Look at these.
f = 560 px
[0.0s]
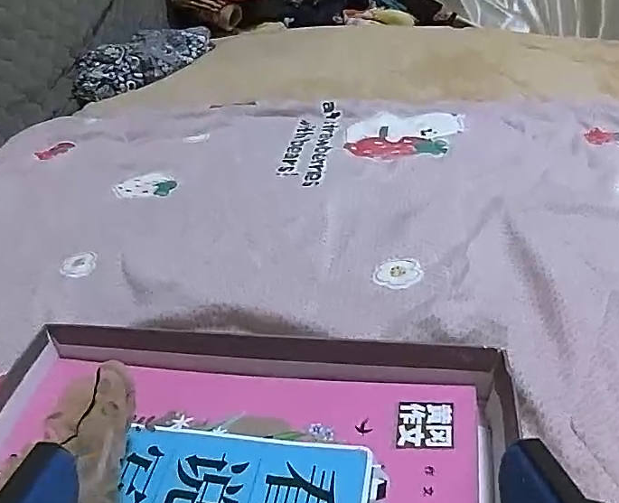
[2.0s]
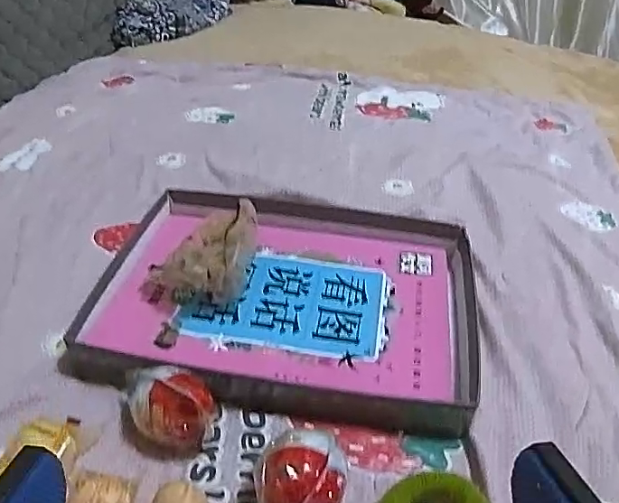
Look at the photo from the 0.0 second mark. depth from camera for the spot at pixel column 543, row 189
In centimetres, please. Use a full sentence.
From where the picture was taken, the spot at pixel column 543, row 189 is about 49.8 cm away.
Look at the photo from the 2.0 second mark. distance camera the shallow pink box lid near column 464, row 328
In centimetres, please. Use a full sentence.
In camera coordinates, the shallow pink box lid near column 464, row 328 has a depth of 44.2 cm.
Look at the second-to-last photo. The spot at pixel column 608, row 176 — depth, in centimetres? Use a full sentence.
The spot at pixel column 608, row 176 has a depth from the camera of 51.8 cm.
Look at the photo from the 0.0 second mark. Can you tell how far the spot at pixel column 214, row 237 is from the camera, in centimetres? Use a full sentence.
The photo places the spot at pixel column 214, row 237 at a depth of 47.4 cm.
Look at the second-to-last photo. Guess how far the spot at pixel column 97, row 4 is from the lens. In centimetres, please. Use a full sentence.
The z-distance from the camera to the spot at pixel column 97, row 4 is 119.2 cm.
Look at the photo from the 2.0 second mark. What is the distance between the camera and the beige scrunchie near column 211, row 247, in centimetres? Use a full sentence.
The beige scrunchie near column 211, row 247 lies at roughly 45.7 cm from the camera.
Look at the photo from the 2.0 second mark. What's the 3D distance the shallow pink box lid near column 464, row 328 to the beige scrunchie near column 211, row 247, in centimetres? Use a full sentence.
The Euclidean distance from the shallow pink box lid near column 464, row 328 to the beige scrunchie near column 211, row 247 measures 22.0 cm.
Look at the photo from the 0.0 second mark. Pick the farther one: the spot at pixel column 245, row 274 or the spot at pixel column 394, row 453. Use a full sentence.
Comparing the spot at pixel column 394, row 453 and the spot at pixel column 245, row 274, the more distant object is the spot at pixel column 245, row 274.
